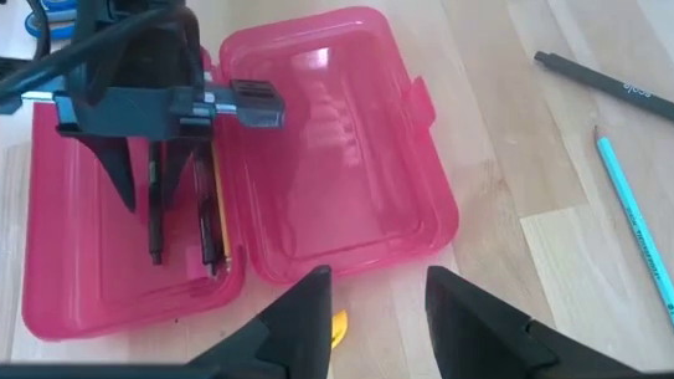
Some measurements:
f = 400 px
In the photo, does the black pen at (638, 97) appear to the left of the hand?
no

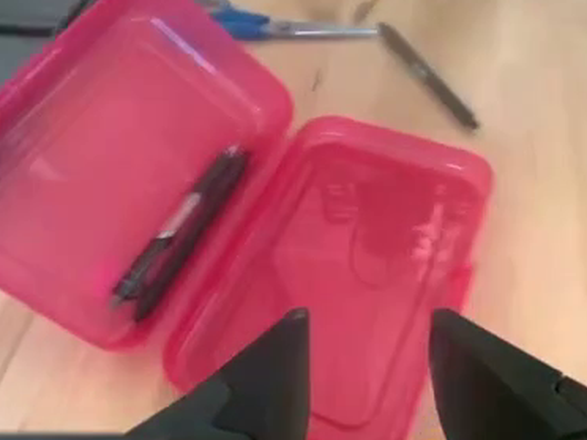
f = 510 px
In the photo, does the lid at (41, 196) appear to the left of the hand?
yes

